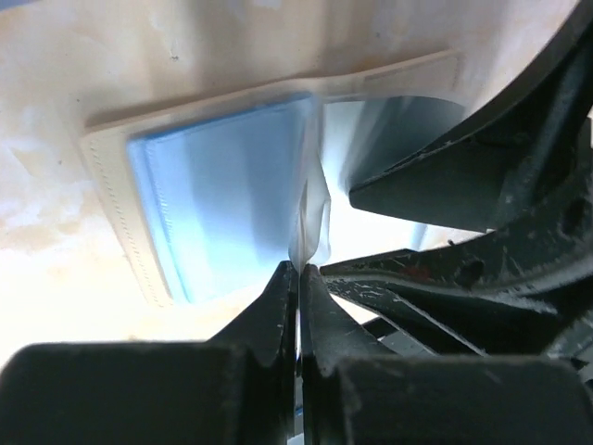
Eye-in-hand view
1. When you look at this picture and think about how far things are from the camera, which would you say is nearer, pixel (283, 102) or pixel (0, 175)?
The nearer to the camera, of pixel (283, 102) and pixel (0, 175), is pixel (0, 175).
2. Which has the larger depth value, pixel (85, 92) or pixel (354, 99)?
Between pixel (85, 92) and pixel (354, 99), the object deeper in the scene is pixel (354, 99).
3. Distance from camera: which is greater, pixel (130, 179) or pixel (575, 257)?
Between pixel (130, 179) and pixel (575, 257), the one lying at greater depth is pixel (130, 179).
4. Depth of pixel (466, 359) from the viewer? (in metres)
The range from the camera to pixel (466, 359) is 0.033 m.
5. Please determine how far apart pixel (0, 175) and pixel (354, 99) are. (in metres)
A string stretched from pixel (0, 175) to pixel (354, 99) would measure 0.132 m.
